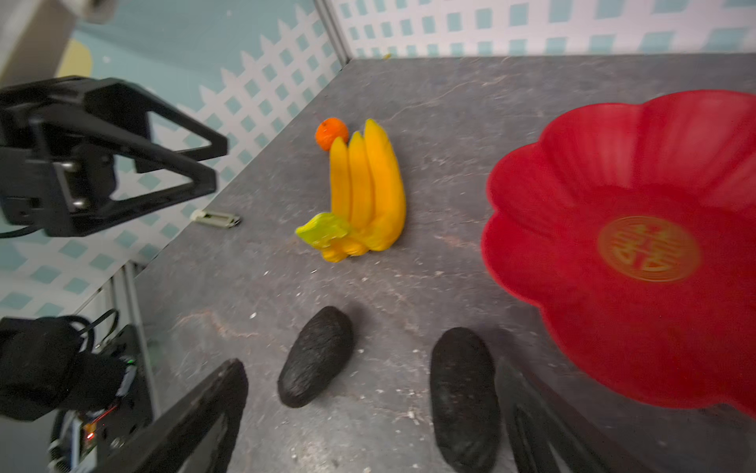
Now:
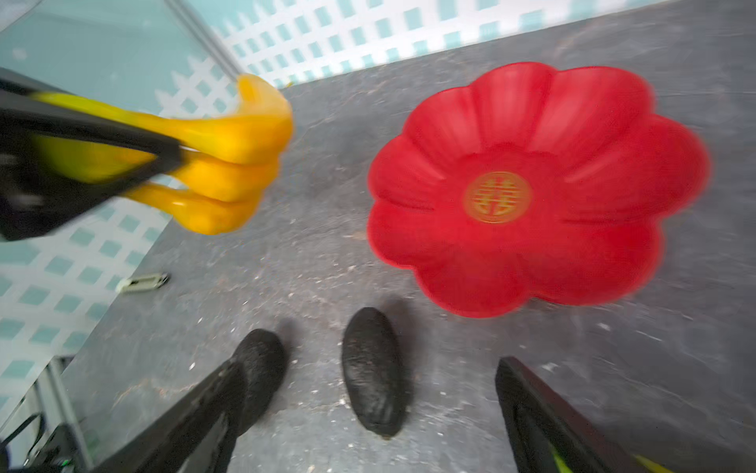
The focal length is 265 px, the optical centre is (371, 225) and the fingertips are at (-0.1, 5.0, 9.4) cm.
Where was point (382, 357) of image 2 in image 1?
[485, 395]
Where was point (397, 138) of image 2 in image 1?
[528, 146]
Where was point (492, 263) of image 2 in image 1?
[634, 327]
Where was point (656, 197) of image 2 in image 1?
out of view
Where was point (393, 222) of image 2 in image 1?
[511, 242]
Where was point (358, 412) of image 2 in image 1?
[442, 442]
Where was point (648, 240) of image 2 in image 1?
out of view
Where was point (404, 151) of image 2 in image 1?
[534, 163]
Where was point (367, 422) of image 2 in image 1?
[453, 459]
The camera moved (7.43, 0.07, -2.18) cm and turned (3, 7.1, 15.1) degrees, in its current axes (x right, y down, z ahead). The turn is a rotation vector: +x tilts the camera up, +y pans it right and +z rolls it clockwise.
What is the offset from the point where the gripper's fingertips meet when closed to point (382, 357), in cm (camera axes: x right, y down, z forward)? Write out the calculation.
In image 1: (485, 395)
Lens distortion: small
Corrected for the turn = (485, 395) rotated by (-3, -7.1, -15.1) degrees = (491, 374)
Disparity in x = 491 - 382 = 109 px
Pixels from centre = 491 - 371 = 120 px
Depth = (focal length * move right - pixels from centre * move ahead) / disparity = (265 * 7.43 - 120 * (-2.18)) / 109 = (1968.95 - (-261.6)) / 109 = 2230.55 / 109 = 20.5 cm
Right of the camera ~ 0.8 cm
Down from the camera ~ 9.5 cm
Offset = (right, down, depth) - fingertips = (0.8, 9.5, 20.5) - (-0.1, 5.0, 9.4) = (0.9, 4.5, 11.1) cm
If I closed now, would that point be between the fingertips? no
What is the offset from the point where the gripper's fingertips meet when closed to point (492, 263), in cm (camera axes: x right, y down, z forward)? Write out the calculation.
In image 1: (634, 327)
Lens distortion: small
Corrected for the turn = (634, 327) rotated by (-3, -7.1, -15.1) degrees = (596, 269)
Disparity in x = 596 - 492 = 104 px
Pixels from centre = 596 - 371 = 225 px
Depth = (focal length * move right - pixels from centre * move ahead) / disparity = (265 * 7.43 - 225 * (-2.18)) / 104 = (1968.95 - (-490.5)) / 104 = 2459.45 / 104 = 23.6 cm
Right of the camera ~ 10.8 cm
Down from the camera ~ 3.1 cm
Offset = (right, down, depth) - fingertips = (10.8, 3.1, 23.6) - (-0.1, 5.0, 9.4) = (10.9, -1.9, 14.2) cm
If I closed now, would that point be between the fingertips? no
